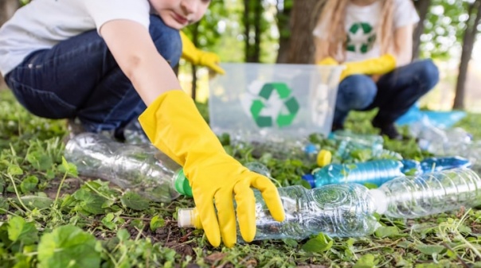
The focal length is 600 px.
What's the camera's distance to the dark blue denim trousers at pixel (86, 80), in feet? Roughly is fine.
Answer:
4 ft.
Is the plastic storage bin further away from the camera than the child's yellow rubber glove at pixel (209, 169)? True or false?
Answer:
true
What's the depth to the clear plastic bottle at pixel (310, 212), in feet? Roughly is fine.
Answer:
Approximately 3 ft.
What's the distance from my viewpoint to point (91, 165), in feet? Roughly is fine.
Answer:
Approximately 4 ft.
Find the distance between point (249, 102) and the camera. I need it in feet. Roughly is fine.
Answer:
It's 5 ft away.
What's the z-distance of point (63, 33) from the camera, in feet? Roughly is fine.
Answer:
4 ft from the camera.
